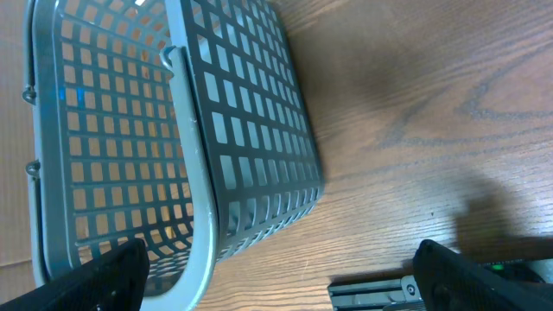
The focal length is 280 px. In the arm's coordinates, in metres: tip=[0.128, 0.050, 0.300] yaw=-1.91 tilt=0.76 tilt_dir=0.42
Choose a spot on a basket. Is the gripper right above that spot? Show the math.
Basket: pixel (162, 92)
Where the gripper would land: (411, 198)
Error right in the picture ≈ -0.346 m
Error up in the picture ≈ 0.160 m
Picture right, in the arm's axes = (cos(yaw), sin(yaw)) = (cos(-1.91), sin(-1.91)) = (-0.333, -0.943)
Picture up, in the arm's axes = (-sin(yaw), cos(yaw)) = (0.943, -0.333)
Move = error right × picture right + error up × picture up = -0.346 × (-0.333, -0.943) + 0.160 × (0.943, -0.333) = (0.266, 0.273) m
Target = tip + move = (0.128, 0.050) + (0.266, 0.273) = (0.394, 0.323) m
Distance to move = √(0.266² + 0.273²) = 0.381 m
Lined up (within 0.02 m)? 0.381 ≥ 0.02, so no
